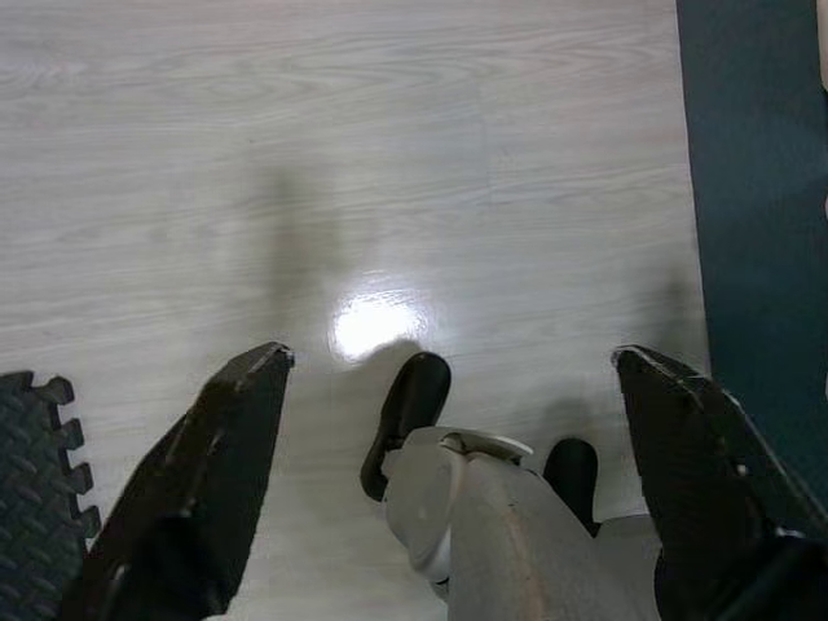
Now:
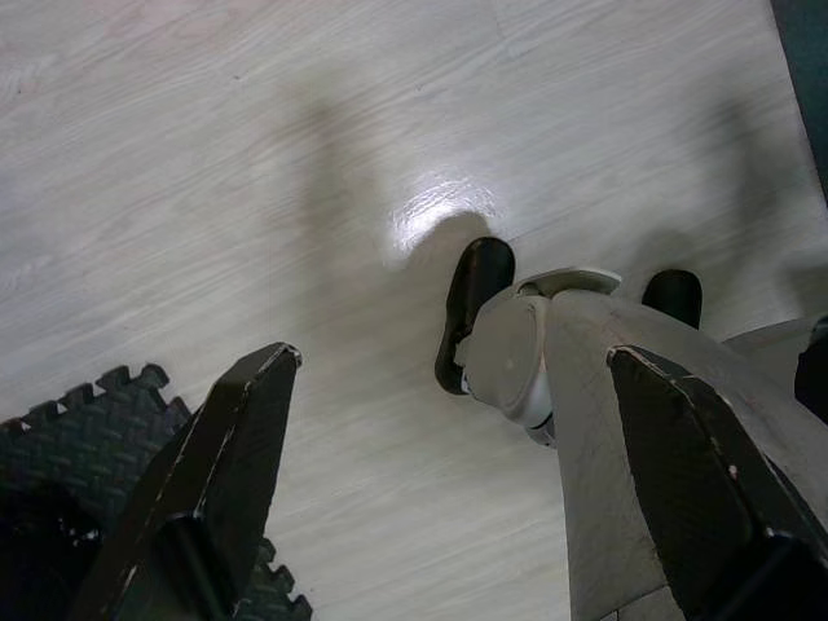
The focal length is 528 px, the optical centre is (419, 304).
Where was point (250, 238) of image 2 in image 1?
[211, 284]
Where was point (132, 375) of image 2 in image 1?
[36, 383]
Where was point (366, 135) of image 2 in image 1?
[351, 226]
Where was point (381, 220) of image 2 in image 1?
[340, 304]
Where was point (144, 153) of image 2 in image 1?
[137, 176]
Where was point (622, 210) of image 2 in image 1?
[552, 357]
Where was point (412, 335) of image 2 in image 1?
[336, 419]
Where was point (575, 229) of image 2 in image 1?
[508, 362]
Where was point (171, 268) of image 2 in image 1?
[121, 288]
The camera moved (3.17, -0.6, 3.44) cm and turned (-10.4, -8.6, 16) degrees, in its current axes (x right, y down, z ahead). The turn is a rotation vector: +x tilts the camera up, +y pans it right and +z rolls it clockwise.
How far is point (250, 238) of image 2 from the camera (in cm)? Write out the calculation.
Same point in image 1: (211, 284)
Lens distortion: small
With the camera's turn undone = (211, 284) rotated by (10.4, 8.6, -16) degrees = (284, 237)
Shift in x = 284 - 250 = 34 px
Pixels from centre = 284 - 419 = -135 px
Depth = (focal length * move right - pixels from centre * move ahead) / shift = (528 * 3.17 - (-135) * 3.44) / 34 = (1673.76 - (-464.4)) / 34 = 2138.16 / 34 = 62.9 cm
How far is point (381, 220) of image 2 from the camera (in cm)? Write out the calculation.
Same point in image 1: (340, 304)
Lens distortion: small
With the camera's turn undone = (340, 304) rotated by (10.4, 8.6, -16) degrees = (408, 220)
Shift in x = 408 - 381 = 27 px
Pixels from centre = 408 - 419 = -11 px
Depth = (focal length * move right - pixels from centre * move ahead) / shift = (528 * 3.17 - (-11) * 3.44) / 27 = (1673.76 - (-37.84)) / 27 = 1711.6 / 27 = 63.4 cm
